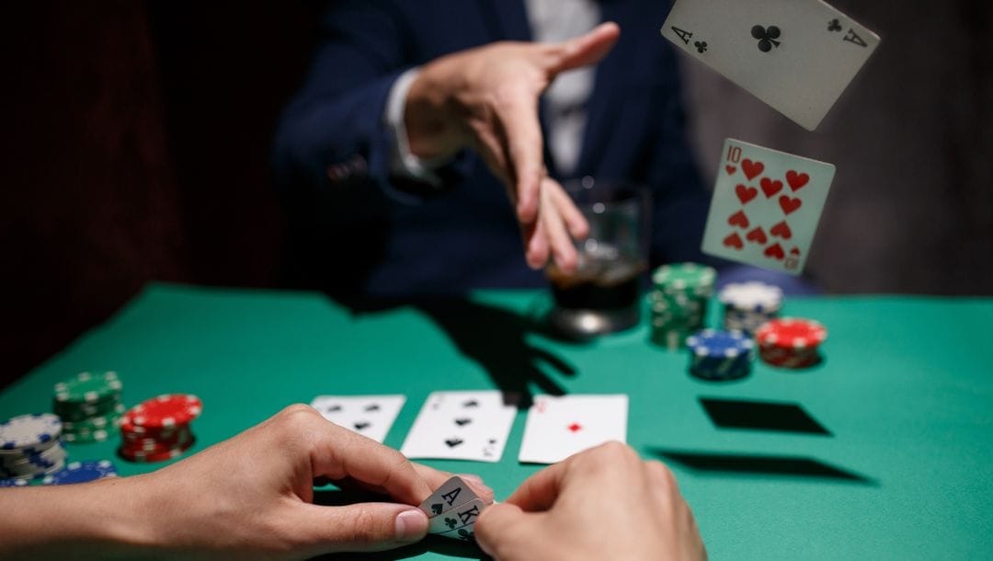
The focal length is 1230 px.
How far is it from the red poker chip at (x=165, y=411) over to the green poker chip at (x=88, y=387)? Approx. 61 millimeters
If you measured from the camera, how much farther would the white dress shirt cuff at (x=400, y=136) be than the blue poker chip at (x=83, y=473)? Approx. 206 millimeters
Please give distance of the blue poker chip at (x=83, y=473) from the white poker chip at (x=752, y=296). Approx. 401 millimeters
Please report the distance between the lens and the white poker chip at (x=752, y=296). Approx. 756 millimeters
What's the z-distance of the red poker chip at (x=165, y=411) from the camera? Approx. 657 millimeters
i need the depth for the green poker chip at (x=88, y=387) Approx. 688 millimeters
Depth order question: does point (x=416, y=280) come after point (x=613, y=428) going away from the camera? Yes
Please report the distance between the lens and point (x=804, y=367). Approx. 697 millimeters
